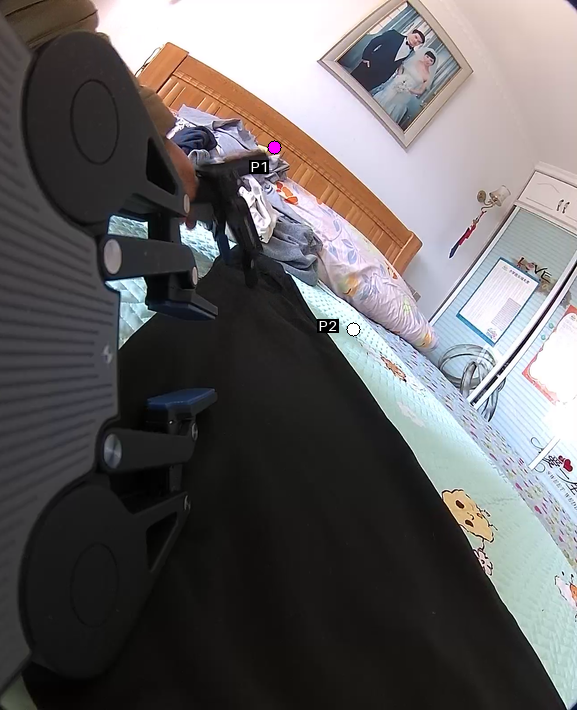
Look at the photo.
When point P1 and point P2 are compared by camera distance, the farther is point P1.
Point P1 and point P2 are 3.5 ft apart.
